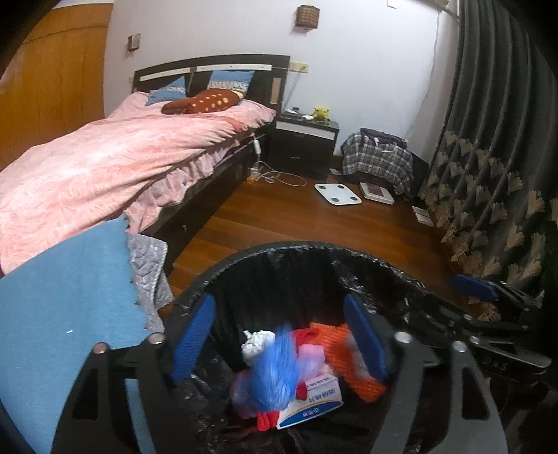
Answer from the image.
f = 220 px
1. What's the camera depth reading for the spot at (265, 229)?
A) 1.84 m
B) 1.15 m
B)
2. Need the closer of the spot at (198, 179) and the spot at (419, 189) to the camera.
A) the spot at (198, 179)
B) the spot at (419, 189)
A)
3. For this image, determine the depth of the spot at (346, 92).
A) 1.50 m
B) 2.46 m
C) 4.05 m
A)
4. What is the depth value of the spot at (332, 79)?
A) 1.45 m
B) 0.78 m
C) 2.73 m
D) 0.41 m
A)
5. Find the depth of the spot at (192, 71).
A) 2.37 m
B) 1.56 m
B)
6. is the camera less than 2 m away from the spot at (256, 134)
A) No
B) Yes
B)
